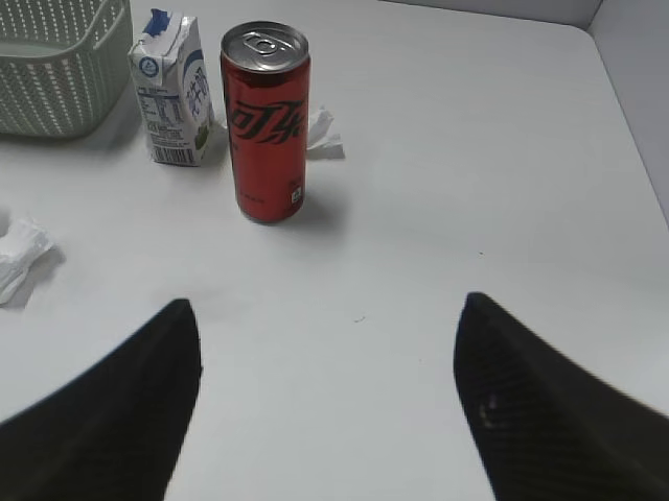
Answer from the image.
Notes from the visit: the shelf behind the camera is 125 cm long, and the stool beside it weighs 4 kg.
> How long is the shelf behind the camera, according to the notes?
125 cm
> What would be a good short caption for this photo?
Red can and drink carton on a white table
> Is the nearby carton at [172, 90] nearer to the point the photo was taken from than the spot at pixel [283, 84]?
no
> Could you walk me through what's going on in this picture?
A white tabletop holds a tall red drink can with a small printed drink carton beside it and part of a grey-green basket in the top left corner. Crumpled white pieces that look like tissue or wrapping lie behind the can and at the left edge. Two dark, blurry gripper fingers reach in from the bottom, with nothing held between them.
> Depth reading at the spot at pixel [163, 468]?
10 centimetres
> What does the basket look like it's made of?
It looks like it's made of plastic.
